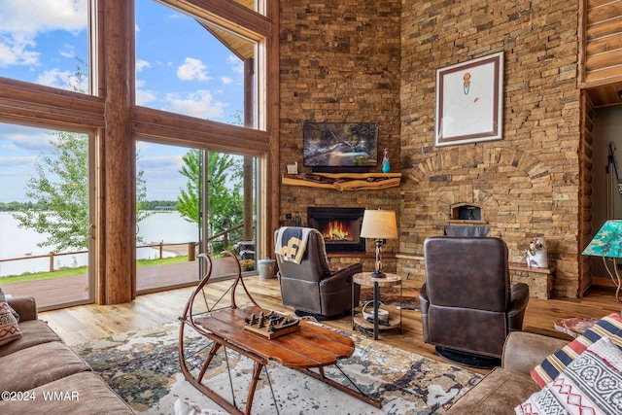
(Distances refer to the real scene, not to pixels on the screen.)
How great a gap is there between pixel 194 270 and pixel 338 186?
2859mm

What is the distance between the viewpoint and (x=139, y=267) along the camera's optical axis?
518 cm

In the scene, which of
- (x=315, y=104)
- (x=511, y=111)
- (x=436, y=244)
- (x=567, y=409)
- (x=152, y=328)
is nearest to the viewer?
(x=567, y=409)

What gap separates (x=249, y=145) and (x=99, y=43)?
102 inches

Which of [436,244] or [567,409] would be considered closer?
[567,409]

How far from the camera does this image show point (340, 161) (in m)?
6.67

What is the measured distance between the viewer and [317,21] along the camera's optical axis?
6.70 m

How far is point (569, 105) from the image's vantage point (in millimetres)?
5008

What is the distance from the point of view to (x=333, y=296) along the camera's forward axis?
391 centimetres

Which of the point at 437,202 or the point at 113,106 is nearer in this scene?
the point at 113,106

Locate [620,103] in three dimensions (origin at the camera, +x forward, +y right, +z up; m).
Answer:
(5.55, 4.75, 1.60)

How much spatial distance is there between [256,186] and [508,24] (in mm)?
4835

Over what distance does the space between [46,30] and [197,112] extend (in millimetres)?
2115

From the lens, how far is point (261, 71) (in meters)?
6.63

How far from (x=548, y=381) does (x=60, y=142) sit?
5.24m

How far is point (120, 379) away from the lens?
2.59 meters

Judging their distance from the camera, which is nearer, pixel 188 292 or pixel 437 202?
pixel 188 292

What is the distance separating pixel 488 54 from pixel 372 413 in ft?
18.6

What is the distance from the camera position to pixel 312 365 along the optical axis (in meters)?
1.87

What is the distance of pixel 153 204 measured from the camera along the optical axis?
5328mm

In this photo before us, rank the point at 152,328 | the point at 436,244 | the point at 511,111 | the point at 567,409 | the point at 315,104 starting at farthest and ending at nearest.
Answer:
the point at 315,104 → the point at 511,111 → the point at 152,328 → the point at 436,244 → the point at 567,409

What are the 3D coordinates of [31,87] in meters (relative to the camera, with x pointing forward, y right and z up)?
(4.06, -3.14, 1.34)

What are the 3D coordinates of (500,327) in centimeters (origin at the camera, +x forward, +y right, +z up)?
(268, 140, -89)
